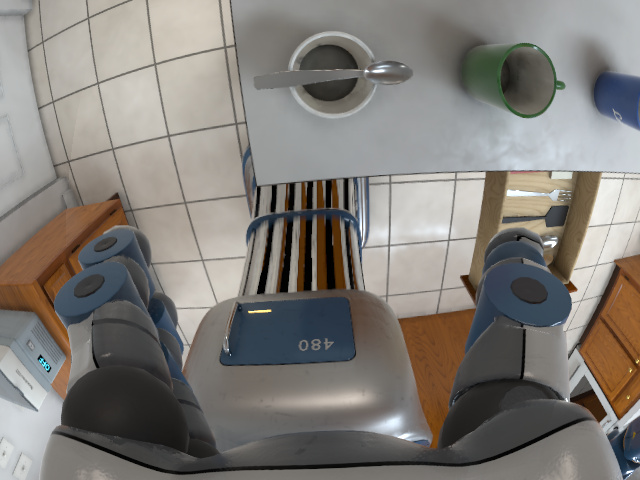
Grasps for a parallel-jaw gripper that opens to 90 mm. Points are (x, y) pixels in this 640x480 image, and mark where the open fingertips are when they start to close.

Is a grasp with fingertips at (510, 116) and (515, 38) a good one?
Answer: Yes

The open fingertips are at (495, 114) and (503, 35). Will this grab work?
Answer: Yes

